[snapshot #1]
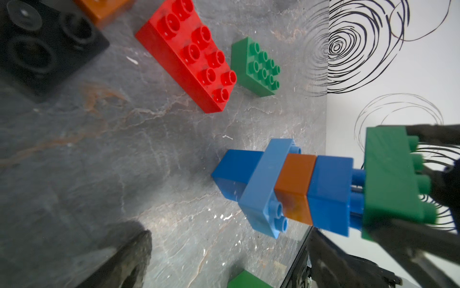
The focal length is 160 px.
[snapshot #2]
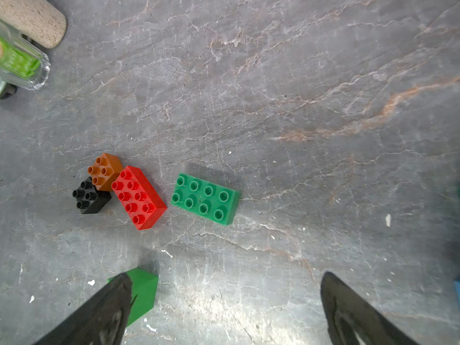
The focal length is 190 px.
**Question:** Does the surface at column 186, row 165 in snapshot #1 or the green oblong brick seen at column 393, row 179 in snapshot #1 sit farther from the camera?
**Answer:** surface at column 186, row 165 in snapshot #1

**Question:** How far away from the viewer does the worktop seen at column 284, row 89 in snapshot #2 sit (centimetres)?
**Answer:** 19.5

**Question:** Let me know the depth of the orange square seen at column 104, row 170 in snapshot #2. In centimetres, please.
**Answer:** 23.0

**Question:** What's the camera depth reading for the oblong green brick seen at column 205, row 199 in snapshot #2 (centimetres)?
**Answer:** 18.5

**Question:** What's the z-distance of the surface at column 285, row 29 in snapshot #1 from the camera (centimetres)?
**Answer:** 25.4

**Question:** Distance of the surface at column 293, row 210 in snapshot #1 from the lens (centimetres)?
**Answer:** 10.1

